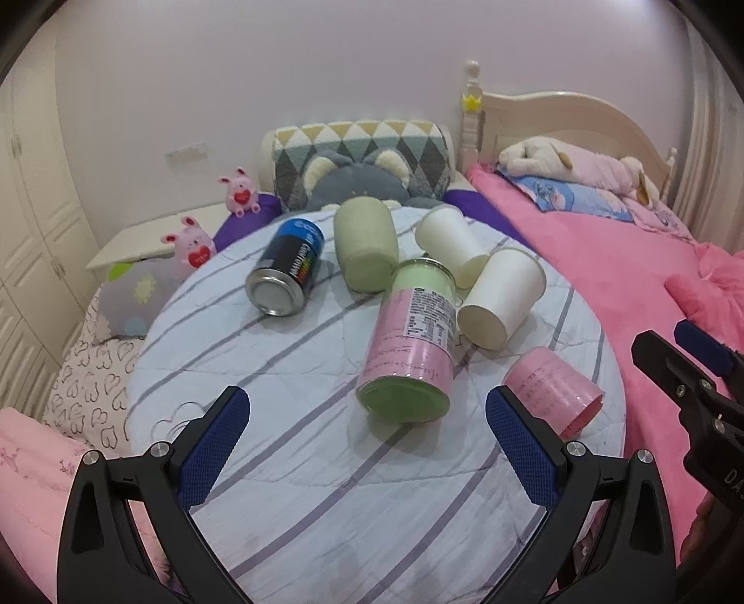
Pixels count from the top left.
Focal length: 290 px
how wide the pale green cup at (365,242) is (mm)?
Around 70 mm across.

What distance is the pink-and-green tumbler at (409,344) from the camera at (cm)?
The camera is 18.3 cm from the pink-and-green tumbler at (409,344).

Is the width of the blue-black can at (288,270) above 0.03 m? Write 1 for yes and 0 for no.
1

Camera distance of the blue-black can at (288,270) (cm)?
26.7 cm.

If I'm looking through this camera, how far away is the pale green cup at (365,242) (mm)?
Its depth is about 292 mm.

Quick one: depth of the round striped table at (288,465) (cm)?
17.9 cm or so.

